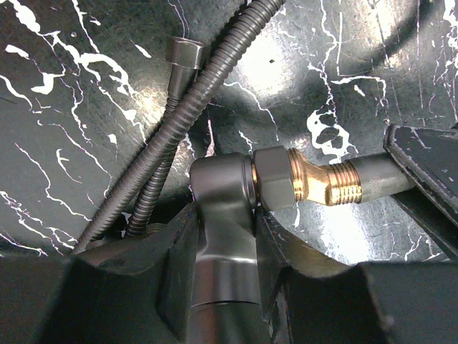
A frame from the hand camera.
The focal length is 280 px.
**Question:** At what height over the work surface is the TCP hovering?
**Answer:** I'd estimate 0.059 m.

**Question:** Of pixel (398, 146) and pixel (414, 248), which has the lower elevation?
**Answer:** Pixel (414, 248) is lower.

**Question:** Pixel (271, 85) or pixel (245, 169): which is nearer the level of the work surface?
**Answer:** It's pixel (271, 85).

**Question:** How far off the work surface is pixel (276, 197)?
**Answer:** It's 0.078 m up.

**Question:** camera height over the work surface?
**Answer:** It's 0.181 m up.

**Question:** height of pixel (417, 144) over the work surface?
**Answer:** It's 0.079 m up.

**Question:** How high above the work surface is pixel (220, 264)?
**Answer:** It's 0.071 m up.

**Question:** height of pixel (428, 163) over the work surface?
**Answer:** It's 0.088 m up.

